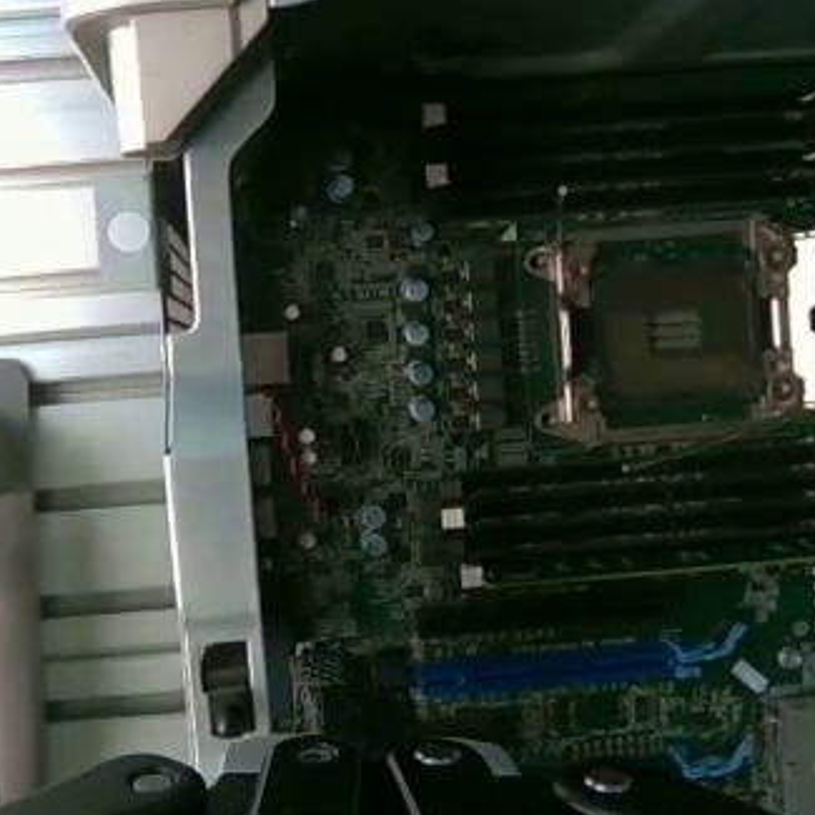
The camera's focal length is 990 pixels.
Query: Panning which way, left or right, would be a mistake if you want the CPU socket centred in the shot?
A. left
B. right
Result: A
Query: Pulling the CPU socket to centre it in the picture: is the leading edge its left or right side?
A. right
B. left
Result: B
